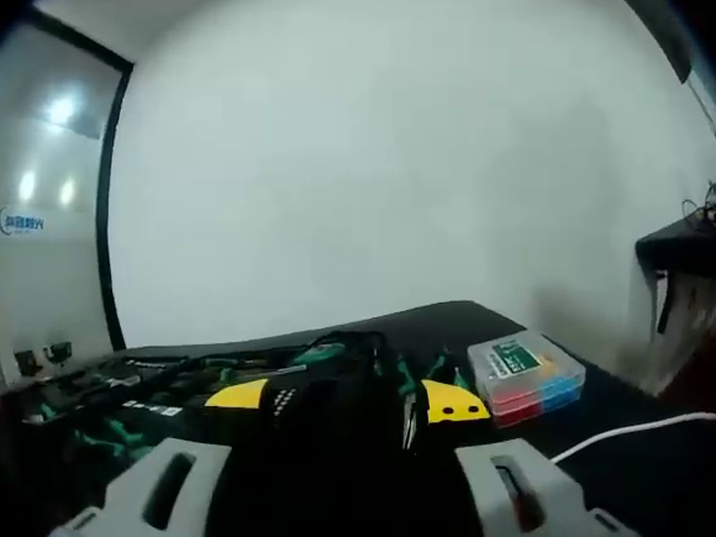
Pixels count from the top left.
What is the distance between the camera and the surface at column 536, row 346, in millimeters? Approximately 187 millimeters.
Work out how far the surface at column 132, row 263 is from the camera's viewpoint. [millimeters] Approximately 711 millimeters.
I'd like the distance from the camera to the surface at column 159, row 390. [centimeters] Approximately 22.3 centimeters.
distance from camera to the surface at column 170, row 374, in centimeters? Approximately 28.1 centimeters.
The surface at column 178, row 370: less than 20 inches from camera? Yes.
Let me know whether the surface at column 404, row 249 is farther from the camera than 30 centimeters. Yes.
